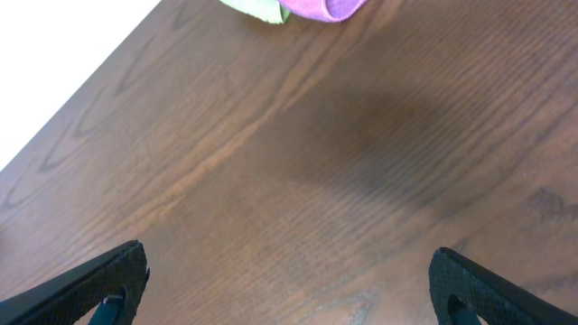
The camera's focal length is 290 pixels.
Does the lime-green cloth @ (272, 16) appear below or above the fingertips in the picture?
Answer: Above
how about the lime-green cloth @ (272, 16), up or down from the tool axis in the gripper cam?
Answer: up
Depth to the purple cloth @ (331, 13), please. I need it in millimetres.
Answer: 283
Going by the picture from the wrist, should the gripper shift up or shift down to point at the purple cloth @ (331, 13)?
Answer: up
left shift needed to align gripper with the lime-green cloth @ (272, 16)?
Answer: Yes
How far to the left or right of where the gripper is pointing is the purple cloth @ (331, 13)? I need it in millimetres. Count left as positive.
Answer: -43
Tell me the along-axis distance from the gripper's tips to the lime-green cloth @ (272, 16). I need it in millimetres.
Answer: 283
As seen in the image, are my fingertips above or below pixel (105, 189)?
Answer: Below
